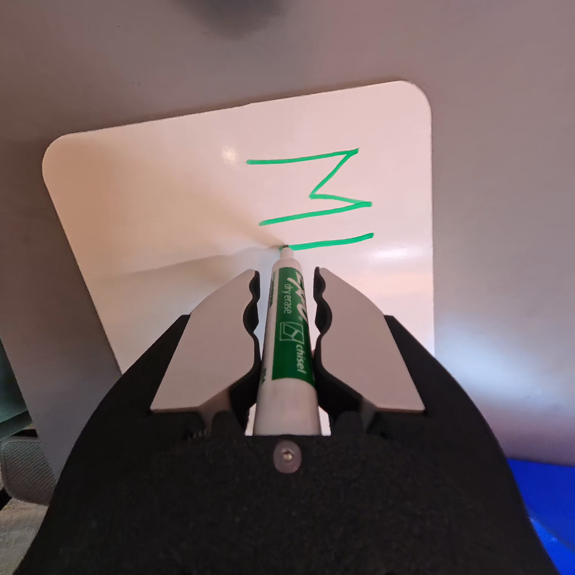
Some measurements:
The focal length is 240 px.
(1) Say whether point 323,76 sits closer to the lens than point 364,359 does.
(A) No
(B) Yes
Solution: (A) No
(2) Say whether point 39,423 sits closer to the lens than point 8,149 does.
(A) No
(B) Yes
Solution: (A) No
(3) Say whether point 107,323 sits closer to the lens than point 205,419 does.
(A) Yes
(B) No
Solution: (B) No
(4) What's the z-distance of point 552,483 from the camera?
(A) 10.5cm
(B) 20.3cm
(C) 2.8cm
(D) 5.5cm
Solution: (B) 20.3cm
(5) Distance, point 364,359 to point 107,323?
(A) 83.5cm
(B) 28.7cm
(C) 16.8cm
(D) 49.0cm
Solution: (C) 16.8cm
